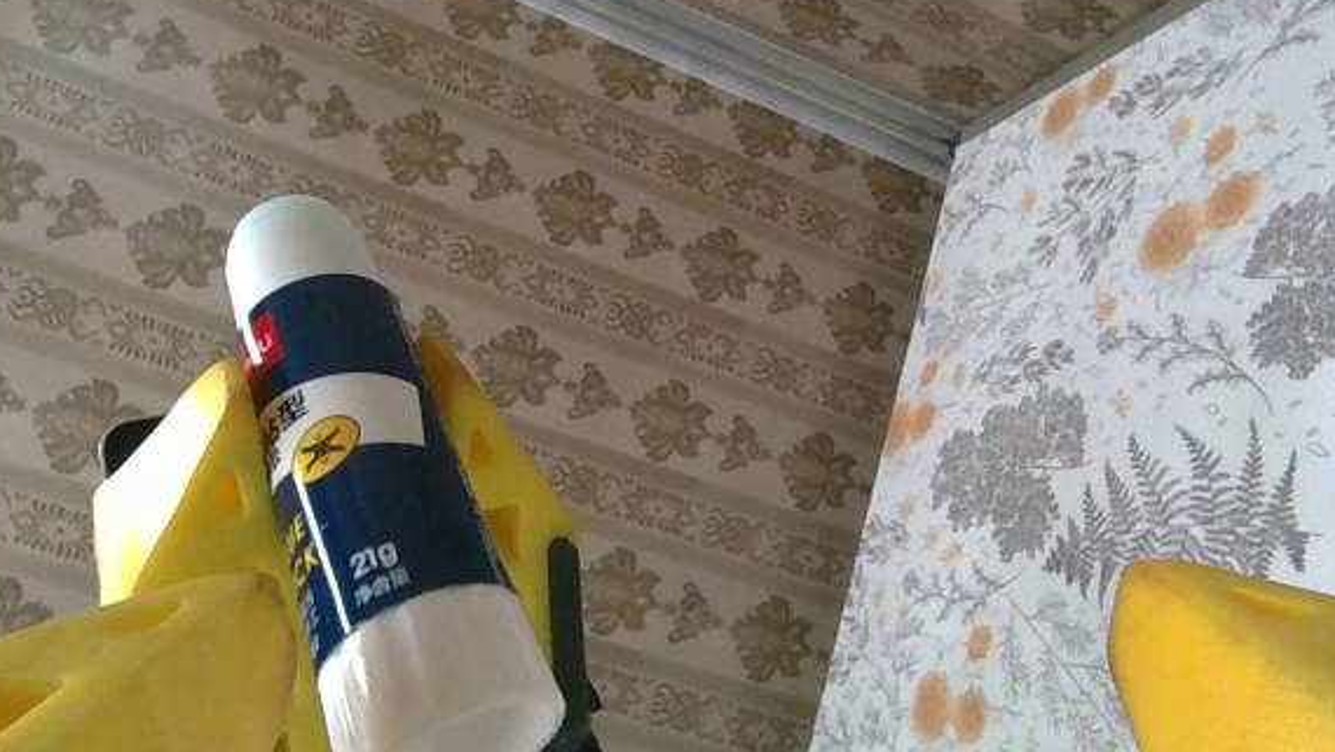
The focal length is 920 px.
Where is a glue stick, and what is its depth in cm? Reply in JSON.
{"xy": [441, 699], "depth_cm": 9.6}
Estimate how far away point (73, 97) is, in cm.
68.5
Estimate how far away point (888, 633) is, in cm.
62.0
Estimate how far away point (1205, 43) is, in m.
0.528
